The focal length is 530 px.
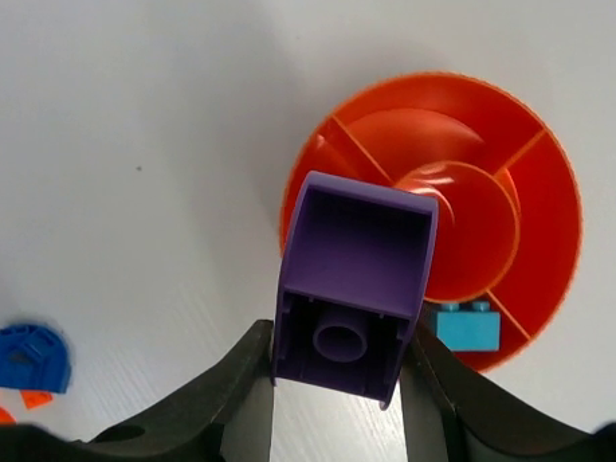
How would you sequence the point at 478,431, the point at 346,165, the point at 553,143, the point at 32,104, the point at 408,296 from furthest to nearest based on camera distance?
the point at 32,104 > the point at 346,165 > the point at 553,143 > the point at 408,296 > the point at 478,431

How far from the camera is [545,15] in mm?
341

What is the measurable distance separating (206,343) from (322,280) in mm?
246

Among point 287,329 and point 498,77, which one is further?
point 498,77

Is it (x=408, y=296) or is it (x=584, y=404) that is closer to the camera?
(x=408, y=296)

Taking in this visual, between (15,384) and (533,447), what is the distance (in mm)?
338

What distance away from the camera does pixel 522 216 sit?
0.282 metres

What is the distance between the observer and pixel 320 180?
0.122 metres

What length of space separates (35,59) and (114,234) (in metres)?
0.115

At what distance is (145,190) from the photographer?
341 millimetres

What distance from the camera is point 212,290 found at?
0.344 metres

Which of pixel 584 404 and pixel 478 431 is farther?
pixel 584 404

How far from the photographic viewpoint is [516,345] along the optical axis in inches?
9.91

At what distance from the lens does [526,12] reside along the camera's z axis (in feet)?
1.120

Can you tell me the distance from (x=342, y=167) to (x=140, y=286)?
0.516 ft

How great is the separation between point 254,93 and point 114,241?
128 millimetres

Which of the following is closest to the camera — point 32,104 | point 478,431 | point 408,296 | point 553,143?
point 478,431

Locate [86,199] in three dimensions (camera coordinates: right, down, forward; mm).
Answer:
(-138, -19, 341)

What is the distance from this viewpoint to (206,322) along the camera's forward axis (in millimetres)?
344

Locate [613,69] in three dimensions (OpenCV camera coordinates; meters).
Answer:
(0.205, -0.109, 0.343)

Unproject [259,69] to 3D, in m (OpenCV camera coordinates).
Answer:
(-0.030, -0.101, 0.340)

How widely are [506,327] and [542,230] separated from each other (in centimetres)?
5.5

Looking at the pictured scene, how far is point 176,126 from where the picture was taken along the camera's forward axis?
34.0 centimetres
